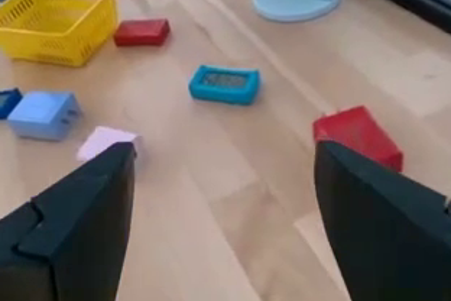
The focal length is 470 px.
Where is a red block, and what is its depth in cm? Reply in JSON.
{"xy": [350, 128], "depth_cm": 36.3}
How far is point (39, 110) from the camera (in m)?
0.471
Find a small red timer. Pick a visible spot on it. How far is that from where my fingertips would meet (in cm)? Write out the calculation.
Where the fingertips would meet: at (231, 162), depth ≈ 10.9 cm
Small red timer: at (138, 32), depth ≈ 56.3 cm
Ahead = object depth - fingertip depth = 56.3 - 10.9 = 45.4 cm
Right of the fingertips ≈ -6.8 cm
Down from the fingertips ≈ -7.8 cm
Total distance = √(ahead² + right² + down²) = √(45.4² + (-6.8)² + (-7.8)²) = 46.6 cm
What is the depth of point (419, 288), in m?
0.067
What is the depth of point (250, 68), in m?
0.489
